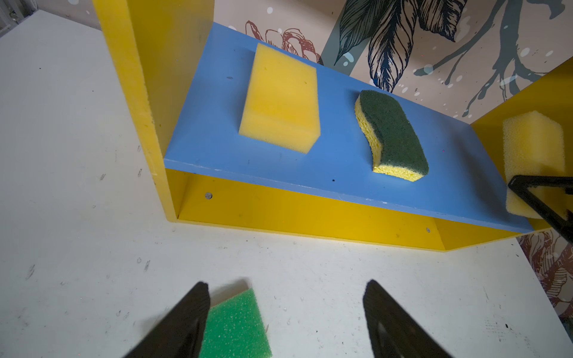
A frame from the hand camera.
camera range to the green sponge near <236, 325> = 0.223 meters
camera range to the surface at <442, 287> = 0.371 meters
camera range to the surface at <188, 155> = 0.162 meters
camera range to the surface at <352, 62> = 0.459 meters
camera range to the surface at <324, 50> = 0.438 meters
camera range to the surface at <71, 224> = 0.227 meters
